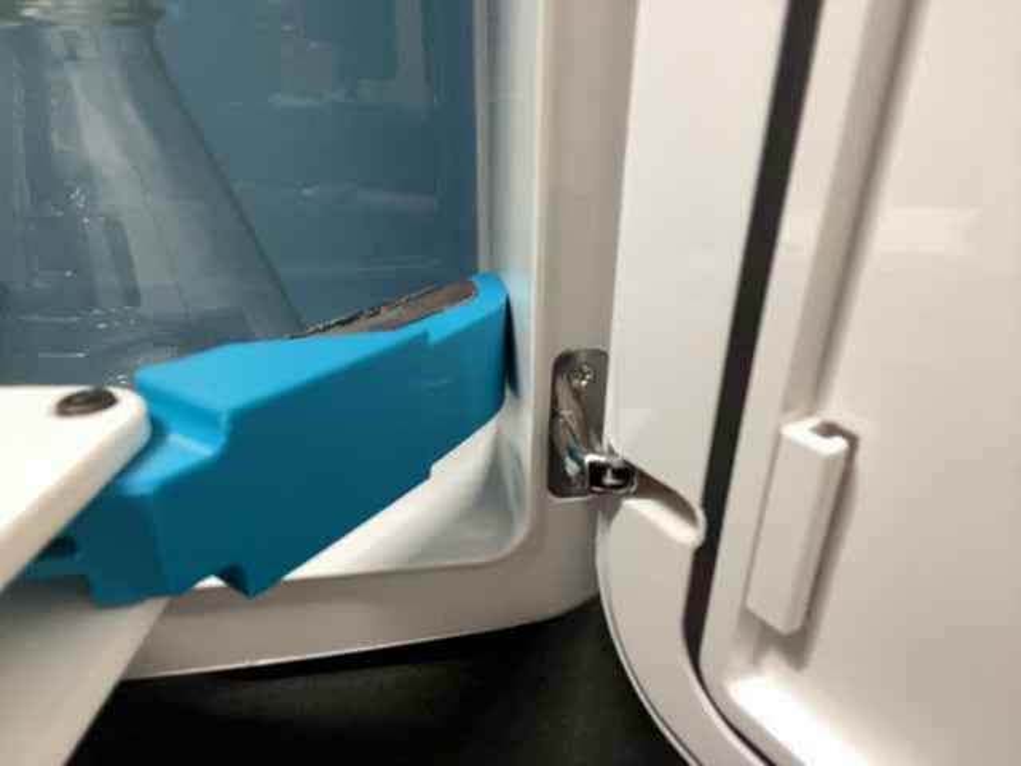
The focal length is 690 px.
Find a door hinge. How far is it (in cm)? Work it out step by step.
Pixel: (581, 444)
Edge pixels: (584, 351), (594, 495)
Apparent size = √((594 - 584)² + (495 - 351)²) = 144 px
True size ≈ 2.9 cm
Distance = focal length · true size / apparent size = 690 · 2.9 / 144 = 13.9 cm
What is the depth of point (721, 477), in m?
0.110
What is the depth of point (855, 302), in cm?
8.9
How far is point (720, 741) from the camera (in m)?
0.124
